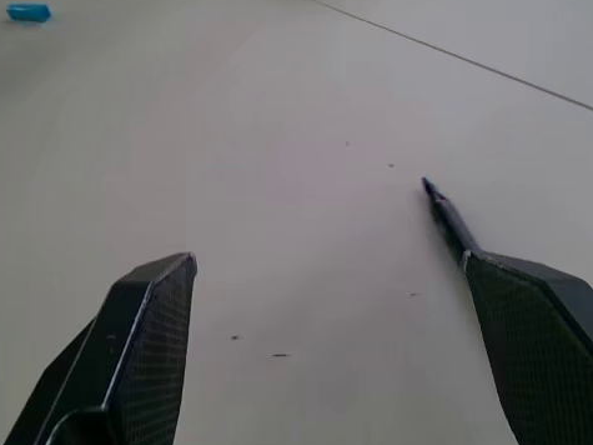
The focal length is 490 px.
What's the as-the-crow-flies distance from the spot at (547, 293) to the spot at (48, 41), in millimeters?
383 mm

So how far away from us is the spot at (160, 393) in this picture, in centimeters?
7.2 cm

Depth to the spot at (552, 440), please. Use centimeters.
7.1 cm

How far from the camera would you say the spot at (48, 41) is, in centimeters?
35.3 cm

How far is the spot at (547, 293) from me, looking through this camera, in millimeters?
75 mm

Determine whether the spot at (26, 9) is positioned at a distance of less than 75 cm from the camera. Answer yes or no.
yes

